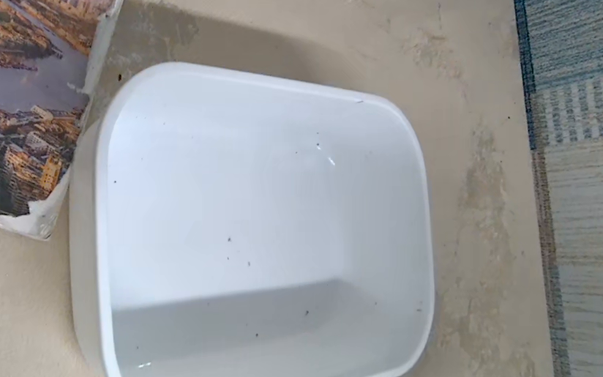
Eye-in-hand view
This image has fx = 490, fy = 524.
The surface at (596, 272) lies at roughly 70.7 centimetres from the camera.
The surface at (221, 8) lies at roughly 33.3 centimetres from the camera.
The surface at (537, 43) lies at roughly 74.3 centimetres from the camera.
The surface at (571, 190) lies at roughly 72.1 centimetres from the camera.
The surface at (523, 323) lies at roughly 61.7 centimetres from the camera.
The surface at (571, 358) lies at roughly 72.2 centimetres from the camera.
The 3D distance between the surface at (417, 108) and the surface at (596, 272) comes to 34.9 centimetres.
